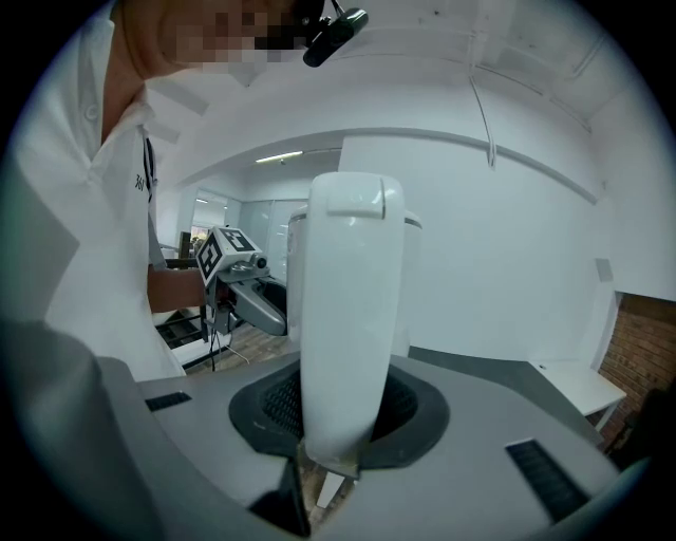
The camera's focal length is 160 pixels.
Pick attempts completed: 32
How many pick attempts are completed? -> 32 pick attempts are completed.
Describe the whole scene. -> A smooth white object stands in the center of a fisheye view, in front of the grey and black parts of a gripper. A person in a white shirt is at the left, near another device carrying black-and-white square markers. Behind them is a bright room with white walls, a white table and a patch of brick wall at the right.
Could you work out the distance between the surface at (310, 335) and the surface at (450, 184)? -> Roughly 1.130 m.
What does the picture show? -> A fisheye view shows a glossy white upright object close to a gripper, with a person in a white shirt standing on the left.
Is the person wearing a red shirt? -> No, the person's shirt is white.
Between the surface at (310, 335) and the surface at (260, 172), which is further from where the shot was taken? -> The surface at (260, 172) is the more distant one.
